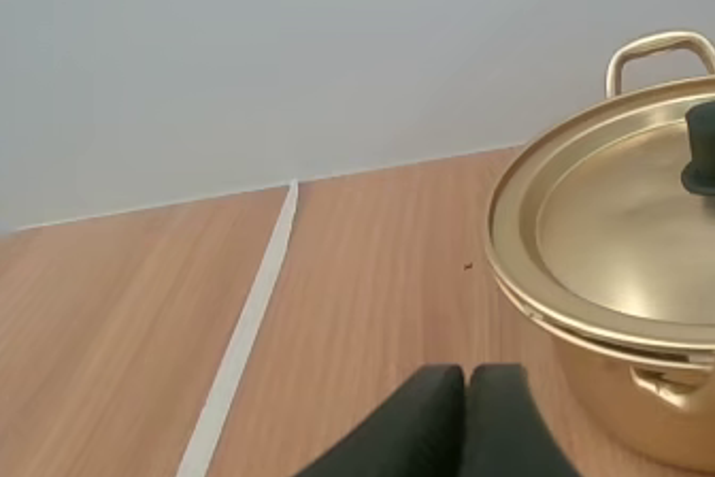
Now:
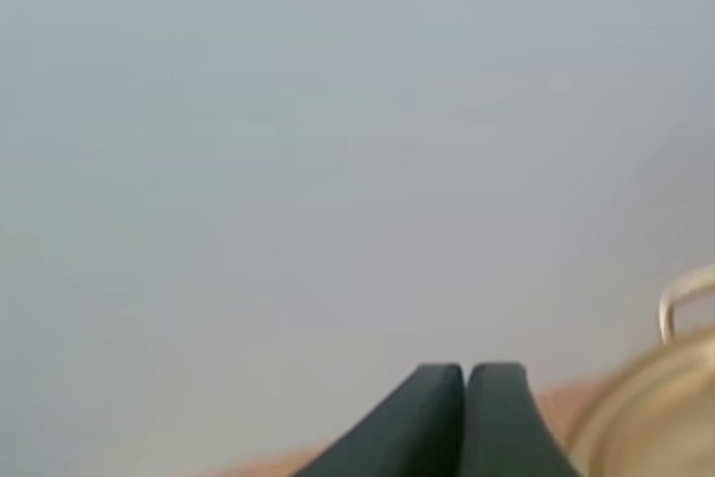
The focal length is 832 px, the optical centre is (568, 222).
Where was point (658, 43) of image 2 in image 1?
out of view
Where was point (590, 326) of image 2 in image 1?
[531, 90]
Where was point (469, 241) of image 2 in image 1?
out of view
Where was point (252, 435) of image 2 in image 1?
[167, 177]
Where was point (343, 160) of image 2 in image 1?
out of view
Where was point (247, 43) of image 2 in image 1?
out of view
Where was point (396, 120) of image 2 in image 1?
out of view
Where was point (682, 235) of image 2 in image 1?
out of view
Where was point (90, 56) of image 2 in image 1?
out of view
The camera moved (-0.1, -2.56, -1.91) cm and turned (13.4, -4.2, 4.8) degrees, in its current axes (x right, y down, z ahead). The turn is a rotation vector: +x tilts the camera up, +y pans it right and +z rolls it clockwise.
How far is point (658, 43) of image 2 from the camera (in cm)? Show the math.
Same point in image 1: out of view, so can't triangulate
Depth ~ 44.9 cm
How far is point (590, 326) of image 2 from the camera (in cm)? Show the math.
Same point in image 1: (531, 90)
Lens distortion: small
With the camera's turn undone = (531, 90) rotated by (-13.4, 4.2, -4.8) degrees = (590, 287)
Shift in y = 287 - 326 = -39 px
Pixels from centre = 287 - 222 = 65 px
Depth = (focal length * move down - pixels from centre * move ahead) / shift = (832 * (-2.56) - 65 * (-1.91)) / (-39) = (-2129.92 - (-124.15)) / (-39) = -2005.77 / (-39) = 51.4 cm
